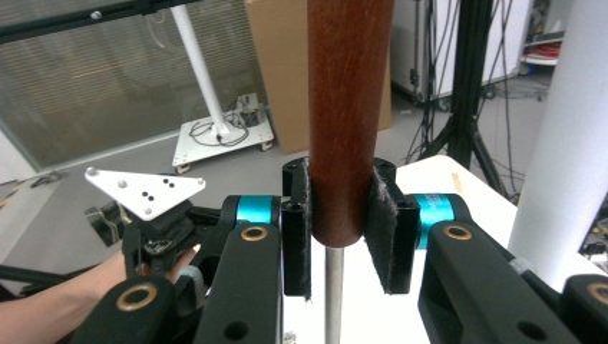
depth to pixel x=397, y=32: 2.07 m
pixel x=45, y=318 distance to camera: 0.35 m
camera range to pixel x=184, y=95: 2.43 m
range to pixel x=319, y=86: 0.08 m
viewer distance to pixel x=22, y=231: 1.82 m
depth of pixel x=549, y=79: 2.19 m
